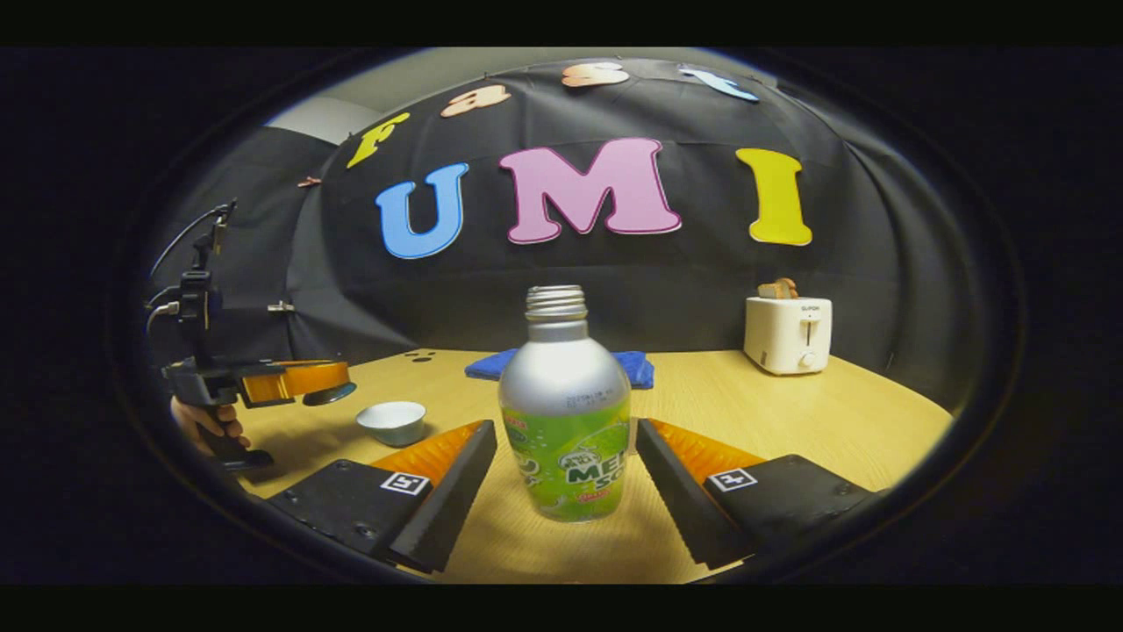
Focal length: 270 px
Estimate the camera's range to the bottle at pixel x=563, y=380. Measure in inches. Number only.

4.5

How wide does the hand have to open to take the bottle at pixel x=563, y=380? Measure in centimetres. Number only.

6.3

